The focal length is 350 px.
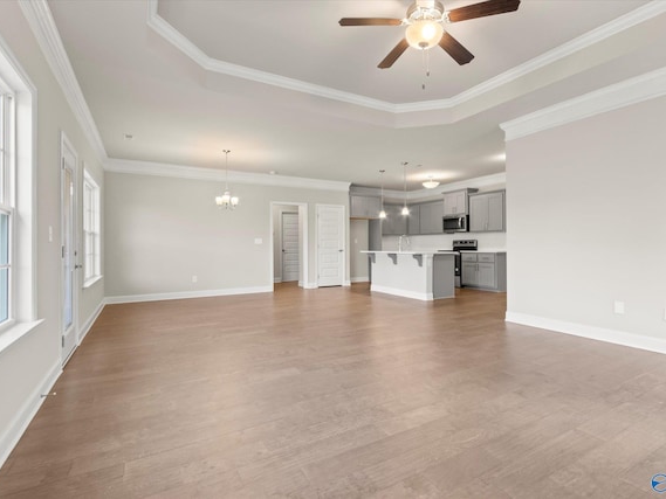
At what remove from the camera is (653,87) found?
10.7 ft

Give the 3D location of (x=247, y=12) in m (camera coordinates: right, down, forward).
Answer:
(-0.68, -1.89, 2.83)

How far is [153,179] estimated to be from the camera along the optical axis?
702 cm

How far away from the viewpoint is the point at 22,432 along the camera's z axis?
2.06 meters

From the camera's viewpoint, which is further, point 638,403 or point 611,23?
point 611,23

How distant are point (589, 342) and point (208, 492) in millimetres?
3866

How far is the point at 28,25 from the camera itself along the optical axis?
2273 millimetres

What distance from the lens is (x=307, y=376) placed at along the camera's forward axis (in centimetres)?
284

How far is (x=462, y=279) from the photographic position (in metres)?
8.59

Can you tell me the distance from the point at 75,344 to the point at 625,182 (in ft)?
19.5

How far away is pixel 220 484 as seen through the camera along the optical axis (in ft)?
5.17

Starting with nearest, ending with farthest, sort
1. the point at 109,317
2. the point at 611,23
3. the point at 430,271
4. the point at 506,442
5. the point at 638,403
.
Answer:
the point at 506,442 → the point at 638,403 → the point at 611,23 → the point at 109,317 → the point at 430,271

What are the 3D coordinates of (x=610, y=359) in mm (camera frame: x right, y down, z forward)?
(2537, 1005, 3100)

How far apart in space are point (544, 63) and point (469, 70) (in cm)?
71

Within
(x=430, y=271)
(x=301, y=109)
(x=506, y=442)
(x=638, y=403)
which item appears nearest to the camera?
(x=506, y=442)

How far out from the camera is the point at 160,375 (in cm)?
293

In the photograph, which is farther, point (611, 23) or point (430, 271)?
point (430, 271)

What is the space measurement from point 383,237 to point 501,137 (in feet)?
18.1

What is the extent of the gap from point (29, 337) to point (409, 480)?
7.88 feet

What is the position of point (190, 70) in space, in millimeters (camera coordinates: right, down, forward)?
(-1343, -1693, 3379)

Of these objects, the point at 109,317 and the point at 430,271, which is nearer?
the point at 109,317

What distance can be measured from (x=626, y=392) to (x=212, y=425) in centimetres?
284

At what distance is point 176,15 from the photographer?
286cm
